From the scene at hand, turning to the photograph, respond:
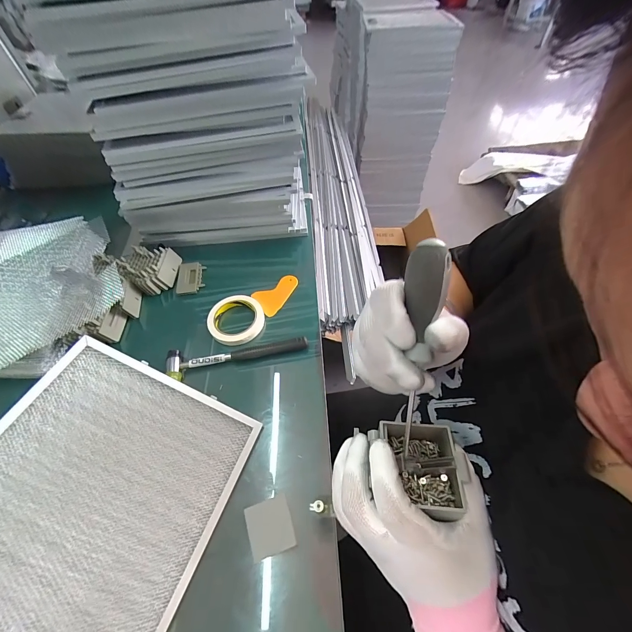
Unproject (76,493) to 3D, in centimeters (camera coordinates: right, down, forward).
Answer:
(-27.8, 20.6, 35.1)

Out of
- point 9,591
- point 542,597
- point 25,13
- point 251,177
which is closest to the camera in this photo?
point 542,597

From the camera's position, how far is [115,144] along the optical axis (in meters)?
0.506

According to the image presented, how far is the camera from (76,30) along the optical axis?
396 mm

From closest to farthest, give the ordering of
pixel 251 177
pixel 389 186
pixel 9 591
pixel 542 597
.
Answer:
pixel 542 597 < pixel 9 591 < pixel 251 177 < pixel 389 186

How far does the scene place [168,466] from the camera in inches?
15.67

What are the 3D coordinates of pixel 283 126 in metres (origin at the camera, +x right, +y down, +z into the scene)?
(-0.057, -0.331, 0.528)

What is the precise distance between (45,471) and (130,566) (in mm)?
146

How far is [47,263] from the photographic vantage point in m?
0.564

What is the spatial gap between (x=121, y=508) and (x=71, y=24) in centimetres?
61.1

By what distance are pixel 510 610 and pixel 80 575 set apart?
0.413 meters

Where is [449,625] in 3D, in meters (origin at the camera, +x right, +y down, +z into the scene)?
(0.091, 0.211, 0.207)

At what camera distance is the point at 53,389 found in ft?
1.244

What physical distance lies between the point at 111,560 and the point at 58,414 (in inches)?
7.07

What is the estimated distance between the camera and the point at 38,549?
0.320 meters

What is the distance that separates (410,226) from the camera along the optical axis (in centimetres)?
123.2

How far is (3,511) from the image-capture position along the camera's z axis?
32.1cm

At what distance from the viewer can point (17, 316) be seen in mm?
495

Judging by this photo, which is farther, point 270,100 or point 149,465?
point 270,100

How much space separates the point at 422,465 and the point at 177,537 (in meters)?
0.332

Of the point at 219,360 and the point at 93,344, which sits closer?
the point at 93,344

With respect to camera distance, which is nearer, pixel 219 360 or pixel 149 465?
pixel 149 465

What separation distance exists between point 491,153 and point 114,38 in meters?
2.031
